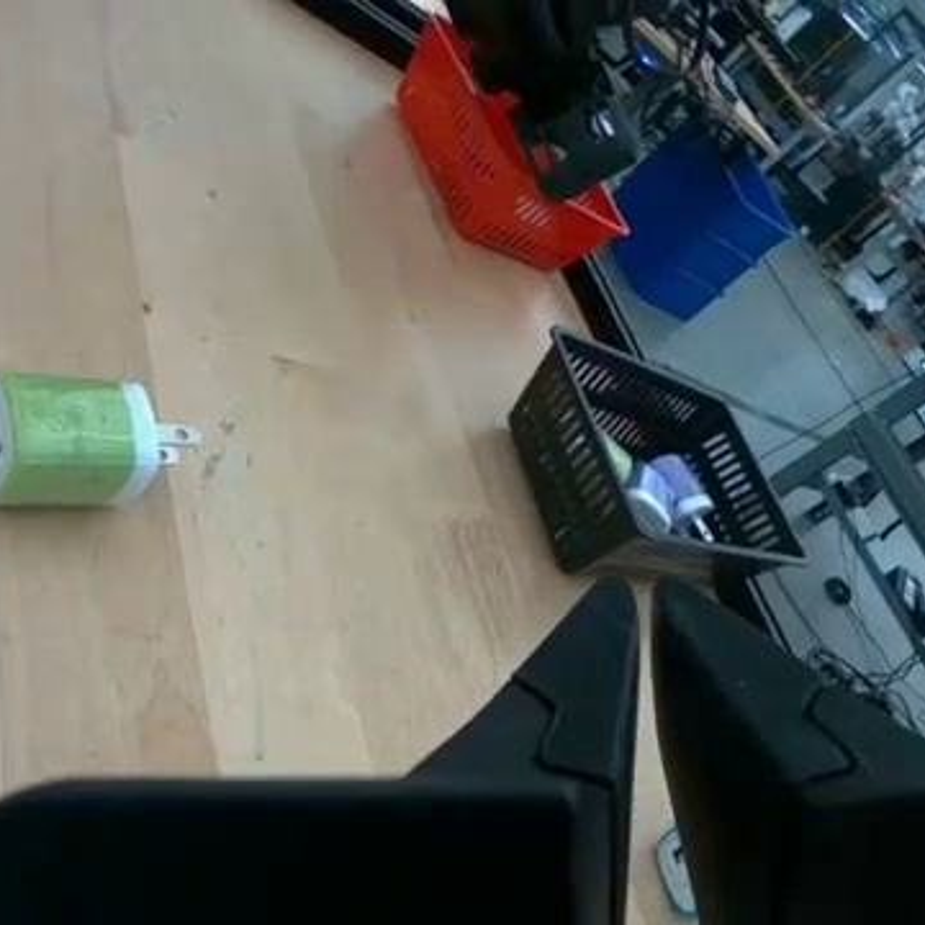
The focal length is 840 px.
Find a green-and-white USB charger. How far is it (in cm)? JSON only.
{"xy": [73, 448], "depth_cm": 20.0}
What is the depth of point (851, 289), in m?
4.427
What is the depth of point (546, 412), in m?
0.373
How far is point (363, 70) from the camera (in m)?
0.518
